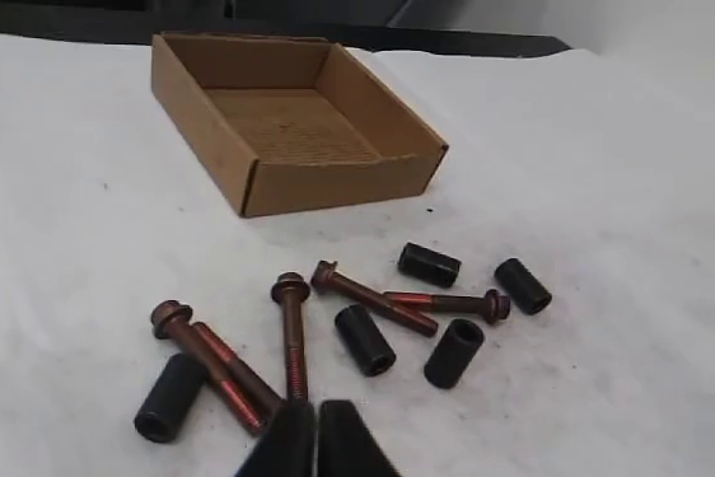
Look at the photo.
the sleeves longest visible dimension = 36 millimeters
the white cloth/the cardboard box farther from lens = The cardboard box
the sleeves width, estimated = 18 millimeters
the bolts depth value = 293 millimeters
